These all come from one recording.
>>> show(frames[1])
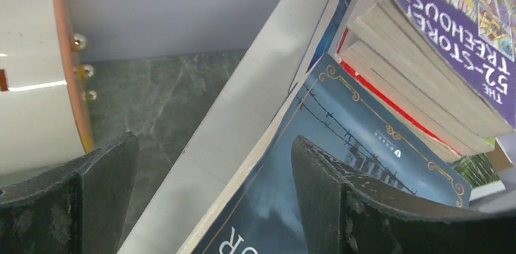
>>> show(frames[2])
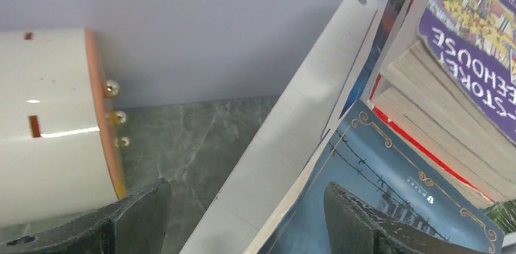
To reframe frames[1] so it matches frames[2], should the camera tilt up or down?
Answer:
Up.
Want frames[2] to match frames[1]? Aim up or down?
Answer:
Down.
